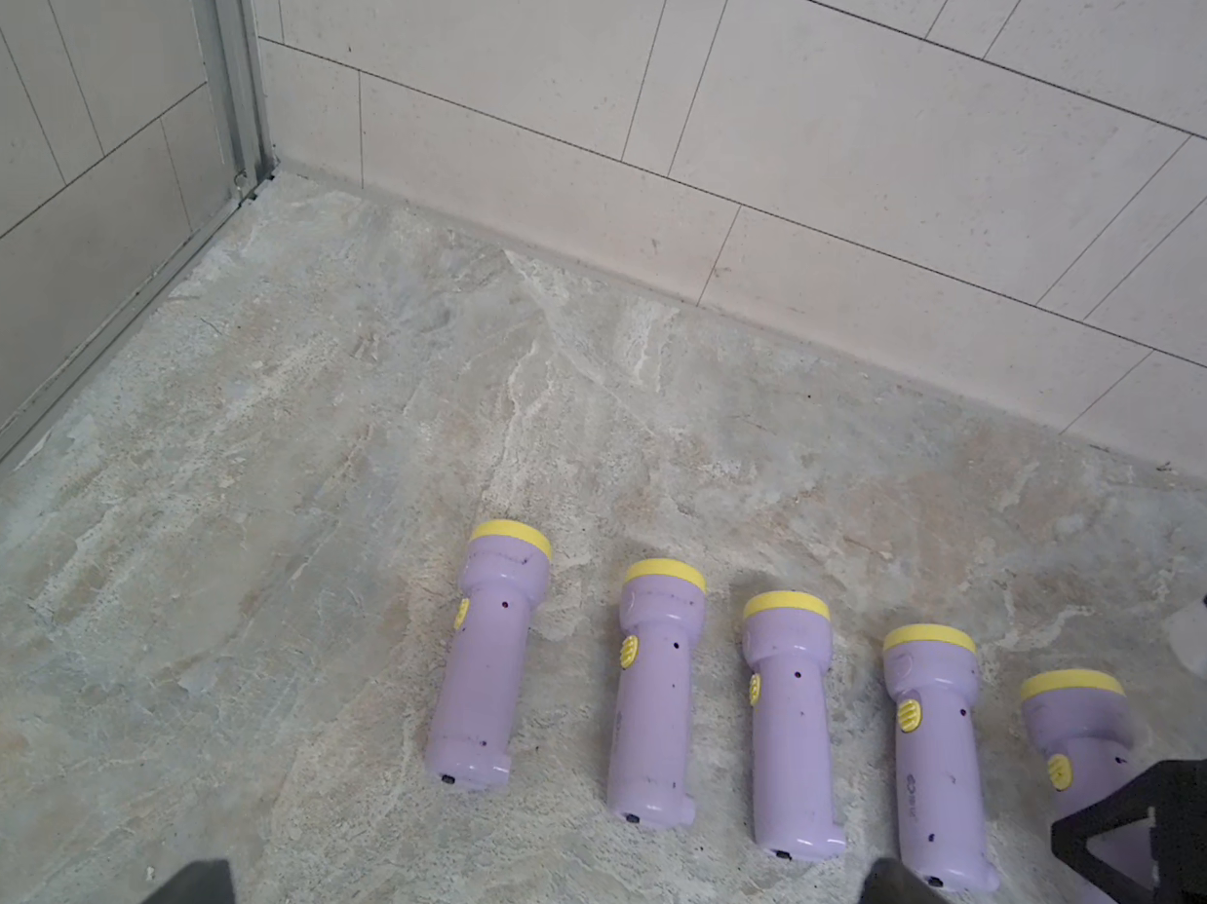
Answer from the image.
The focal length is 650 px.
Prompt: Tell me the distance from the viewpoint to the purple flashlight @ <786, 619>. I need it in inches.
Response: 13 in

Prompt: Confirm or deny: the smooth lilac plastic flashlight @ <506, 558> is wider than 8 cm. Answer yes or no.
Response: no

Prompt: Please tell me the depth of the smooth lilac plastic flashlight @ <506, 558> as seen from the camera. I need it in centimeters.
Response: 33 cm

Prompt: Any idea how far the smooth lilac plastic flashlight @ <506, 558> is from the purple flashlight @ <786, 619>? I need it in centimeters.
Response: 15 cm

